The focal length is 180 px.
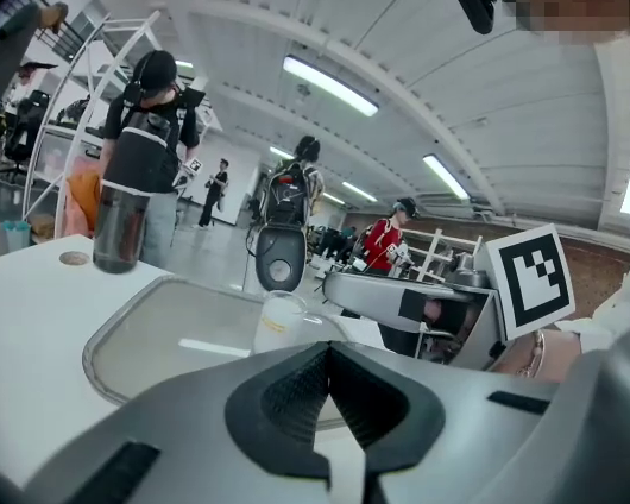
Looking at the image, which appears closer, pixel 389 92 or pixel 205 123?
pixel 389 92

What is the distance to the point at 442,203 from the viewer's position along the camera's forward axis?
3543 millimetres

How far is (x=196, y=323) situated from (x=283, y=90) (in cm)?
367.5

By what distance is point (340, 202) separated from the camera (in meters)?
5.005

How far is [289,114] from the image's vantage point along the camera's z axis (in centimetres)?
308.7

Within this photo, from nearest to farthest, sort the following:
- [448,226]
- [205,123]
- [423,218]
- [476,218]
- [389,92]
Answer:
1. [389,92]
2. [205,123]
3. [476,218]
4. [448,226]
5. [423,218]

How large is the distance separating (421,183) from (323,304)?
354.4cm

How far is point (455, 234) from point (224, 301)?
481.7 cm

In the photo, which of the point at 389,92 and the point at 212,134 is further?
the point at 212,134

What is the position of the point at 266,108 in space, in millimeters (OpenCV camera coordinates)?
(-1000, -2819, 2975)

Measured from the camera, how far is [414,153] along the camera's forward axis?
2759 mm

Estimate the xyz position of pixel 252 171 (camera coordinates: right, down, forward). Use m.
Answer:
(-1.877, -2.371, 4.997)

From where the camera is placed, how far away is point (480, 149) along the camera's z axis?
174.1cm

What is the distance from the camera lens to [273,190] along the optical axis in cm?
117.2

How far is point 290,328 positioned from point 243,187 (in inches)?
223.26

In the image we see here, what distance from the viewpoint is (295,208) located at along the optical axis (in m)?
1.209

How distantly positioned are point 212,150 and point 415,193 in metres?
5.990

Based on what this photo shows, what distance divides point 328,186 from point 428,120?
10.871ft

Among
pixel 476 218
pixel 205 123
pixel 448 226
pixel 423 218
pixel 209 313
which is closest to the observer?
pixel 209 313

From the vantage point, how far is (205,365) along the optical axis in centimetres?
16.4

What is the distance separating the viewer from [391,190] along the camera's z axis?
4.562 meters

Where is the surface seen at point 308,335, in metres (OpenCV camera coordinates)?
(-0.013, 0.148, 0.302)

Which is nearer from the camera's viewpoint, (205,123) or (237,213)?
(205,123)
